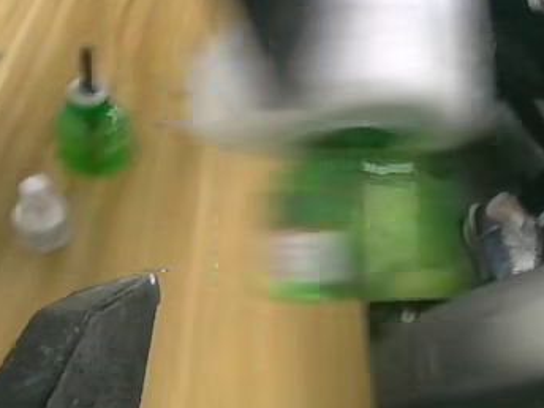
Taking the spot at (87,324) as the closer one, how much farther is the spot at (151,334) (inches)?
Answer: 1.0
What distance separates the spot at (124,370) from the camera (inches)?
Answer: 3.3
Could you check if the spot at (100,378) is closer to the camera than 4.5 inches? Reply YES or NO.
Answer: YES
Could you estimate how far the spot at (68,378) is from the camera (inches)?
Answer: 2.7
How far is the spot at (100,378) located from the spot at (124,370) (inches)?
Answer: 0.4
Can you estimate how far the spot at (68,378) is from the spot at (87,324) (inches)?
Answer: 0.3
